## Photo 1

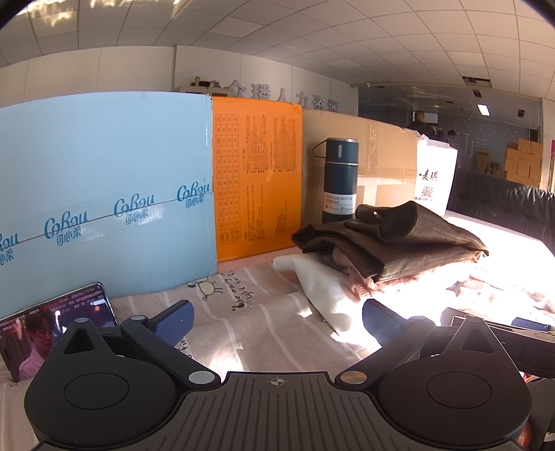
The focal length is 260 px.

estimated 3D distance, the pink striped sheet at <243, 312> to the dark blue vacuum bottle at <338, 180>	31.4 cm
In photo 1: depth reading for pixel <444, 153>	71.6 cm
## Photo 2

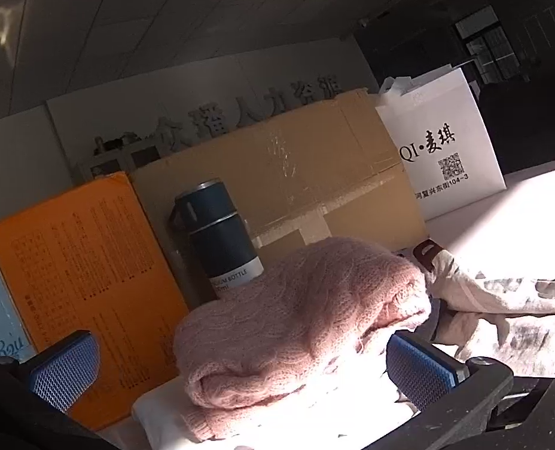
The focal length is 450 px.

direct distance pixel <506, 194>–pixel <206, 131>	427.1 cm
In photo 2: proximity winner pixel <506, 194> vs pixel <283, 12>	pixel <506, 194>
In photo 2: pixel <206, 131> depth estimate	476.1 cm
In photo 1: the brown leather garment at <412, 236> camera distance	27.1 cm
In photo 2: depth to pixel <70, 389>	10.5 cm
